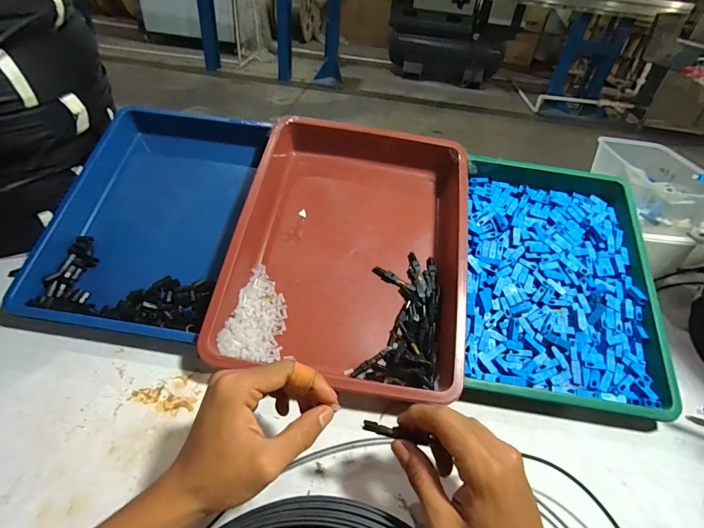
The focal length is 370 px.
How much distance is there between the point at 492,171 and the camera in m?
0.53

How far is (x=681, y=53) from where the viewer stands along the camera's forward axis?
0.59m

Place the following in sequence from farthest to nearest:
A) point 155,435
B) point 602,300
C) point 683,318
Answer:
point 683,318 → point 602,300 → point 155,435

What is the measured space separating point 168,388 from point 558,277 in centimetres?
46.3

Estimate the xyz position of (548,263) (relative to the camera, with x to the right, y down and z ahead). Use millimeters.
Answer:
(248, -1, 469)

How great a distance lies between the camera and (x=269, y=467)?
240 millimetres

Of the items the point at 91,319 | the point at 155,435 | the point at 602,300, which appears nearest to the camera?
the point at 155,435

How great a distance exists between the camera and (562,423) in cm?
39.0

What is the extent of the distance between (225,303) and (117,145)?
0.31 metres

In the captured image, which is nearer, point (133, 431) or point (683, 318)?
point (133, 431)

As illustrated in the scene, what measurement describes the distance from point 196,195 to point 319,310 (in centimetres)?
24.7

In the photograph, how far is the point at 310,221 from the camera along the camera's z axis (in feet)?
1.64

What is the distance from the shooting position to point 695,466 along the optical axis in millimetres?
366

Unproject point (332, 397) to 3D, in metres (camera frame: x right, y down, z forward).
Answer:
(-0.014, 0.101, 0.282)

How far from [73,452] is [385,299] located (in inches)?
13.16

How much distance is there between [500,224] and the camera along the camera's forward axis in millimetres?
487

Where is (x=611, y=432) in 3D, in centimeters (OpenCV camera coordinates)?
(27.1, 17.6, 38.7)

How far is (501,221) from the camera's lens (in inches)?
19.29

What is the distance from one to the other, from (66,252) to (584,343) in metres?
0.62

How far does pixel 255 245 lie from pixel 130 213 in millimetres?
186

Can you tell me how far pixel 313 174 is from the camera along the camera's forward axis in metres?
0.53

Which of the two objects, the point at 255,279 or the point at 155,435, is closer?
the point at 155,435
